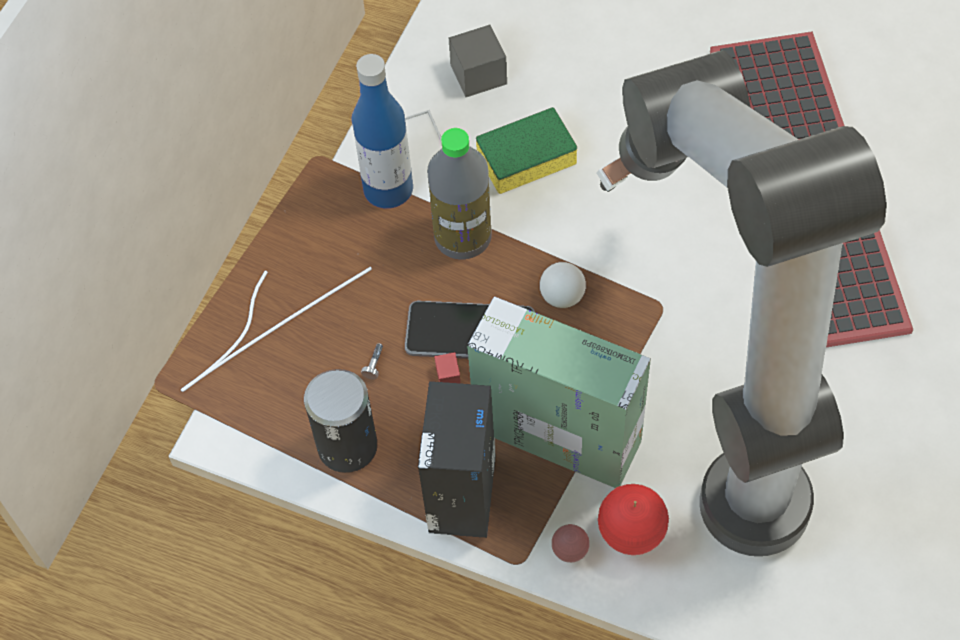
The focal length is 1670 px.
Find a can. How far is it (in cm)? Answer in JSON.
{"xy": [341, 420], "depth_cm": 169.6}
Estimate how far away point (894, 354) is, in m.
1.853
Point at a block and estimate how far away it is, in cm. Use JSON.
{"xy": [447, 368], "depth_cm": 183.5}
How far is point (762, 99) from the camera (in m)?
2.014
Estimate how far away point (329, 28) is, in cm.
279.4
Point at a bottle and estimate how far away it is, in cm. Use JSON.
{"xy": [459, 197], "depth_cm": 182.1}
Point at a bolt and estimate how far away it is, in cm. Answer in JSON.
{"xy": [371, 369], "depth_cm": 184.2}
